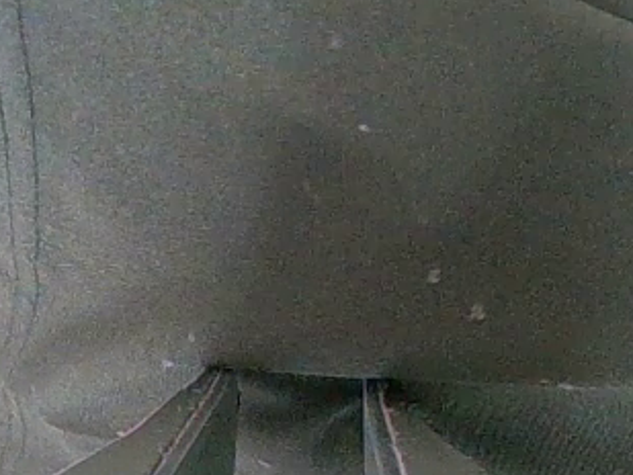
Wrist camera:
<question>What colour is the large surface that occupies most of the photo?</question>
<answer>The large surface is dark grey.</answer>
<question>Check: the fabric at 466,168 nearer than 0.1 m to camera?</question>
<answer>No</answer>
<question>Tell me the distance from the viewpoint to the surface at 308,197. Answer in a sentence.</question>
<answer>The camera is 0.150 m from the surface at 308,197.</answer>
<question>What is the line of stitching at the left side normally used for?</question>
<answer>Stitching is normally used to hold pieces of material together.</answer>
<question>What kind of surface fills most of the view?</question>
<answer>A smooth, fabric-like surface with a few small specks fills most of the view.</answer>
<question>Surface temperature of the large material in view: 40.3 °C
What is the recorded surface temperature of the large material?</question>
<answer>40.3 °C</answer>
